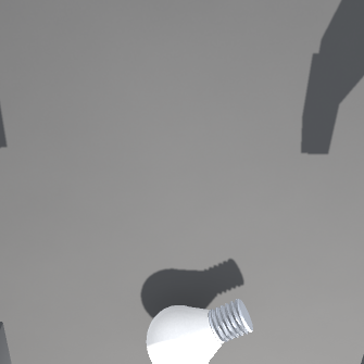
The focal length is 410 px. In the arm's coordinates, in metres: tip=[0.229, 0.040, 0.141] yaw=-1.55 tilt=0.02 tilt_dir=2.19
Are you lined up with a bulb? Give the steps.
Bulb: at (194, 336)
Going straight down, the gripper lands at: (179, 224)
Gap right in the image ≈ 0.006 m
Gap up in the image ≈ -0.038 m
Image right, in the arm's axes = (cos(yaw), sin(yaw)) = (cos(-1.55), sin(-1.55)) = (0.021, -1.000)
Image up, in the arm's axes = (-sin(yaw), cos(yaw)) = (1.000, 0.021)
Move = gap right · image right + gap up · image up = 0.006 · (0.021, -1.000) + (-0.038) · (1.000, 0.021) = (-0.038, -0.007) m
New position = tip + move = (0.229, 0.040) + (-0.038, -0.007) = (0.191, 0.033) m
Distance to move = √((-0.038)² + (-0.007)²) = 0.039 m
Lined up (within 0.02 m)? 0.039 ≥ 0.02, so no
